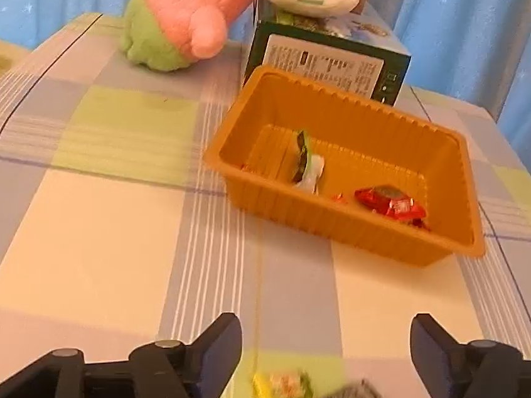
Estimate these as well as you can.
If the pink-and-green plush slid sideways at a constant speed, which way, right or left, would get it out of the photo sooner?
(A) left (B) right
A
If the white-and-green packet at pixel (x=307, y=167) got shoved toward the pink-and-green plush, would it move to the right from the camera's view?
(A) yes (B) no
B
